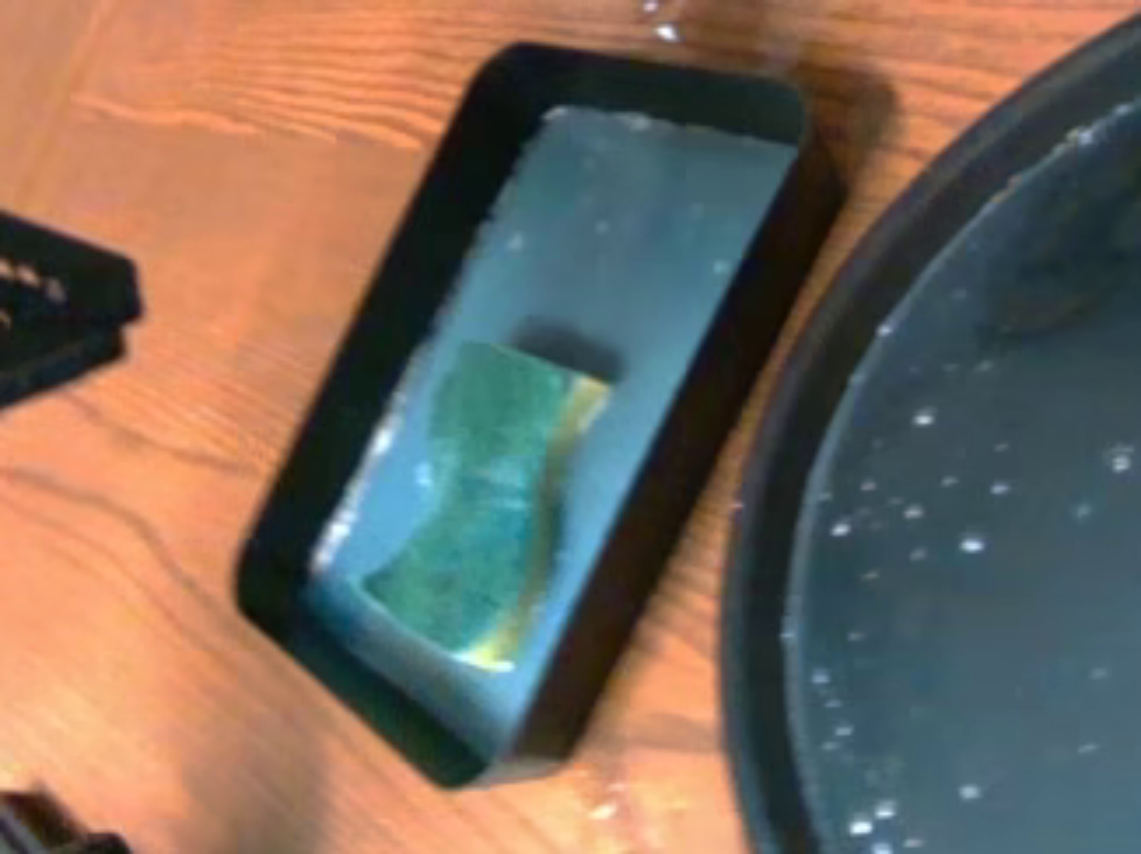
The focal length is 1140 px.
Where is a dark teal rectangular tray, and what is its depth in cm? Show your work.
Location: (722, 218)
Opposite edges: (371, 723), (693, 66)
Size in pixels = sqrt((693 - 371)**2 + (723 - 66)**2) = 732 px
True size ~ 27.7 cm
Distance from the camera = focal length * true size / size in pixels = 1140 * 27.7 / 732 = 43.1 cm
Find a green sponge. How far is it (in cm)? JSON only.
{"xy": [484, 498], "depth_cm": 42.4}
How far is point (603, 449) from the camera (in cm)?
42.8
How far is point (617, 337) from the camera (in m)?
0.442
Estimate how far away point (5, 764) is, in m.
0.615
